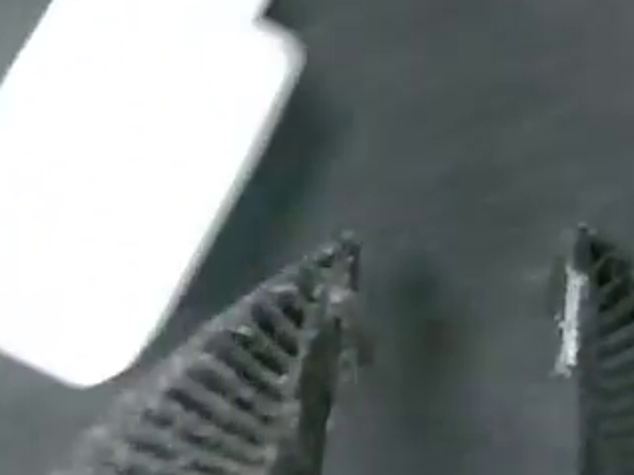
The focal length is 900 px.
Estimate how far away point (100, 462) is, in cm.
8.0
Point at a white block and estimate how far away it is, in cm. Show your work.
Position in the image: (102, 170)
Opposite edges: (3, 82), (226, 210)
Apparent size = √((226 − 3)² + (210 − 82)²) = 257 px
Real size ≈ 3.3 cm
Depth = focal length × real size ÷ apparent size = 900 × 3.3 ÷ 257 = 11.6 cm
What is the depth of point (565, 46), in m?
0.130
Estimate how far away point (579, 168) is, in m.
0.135
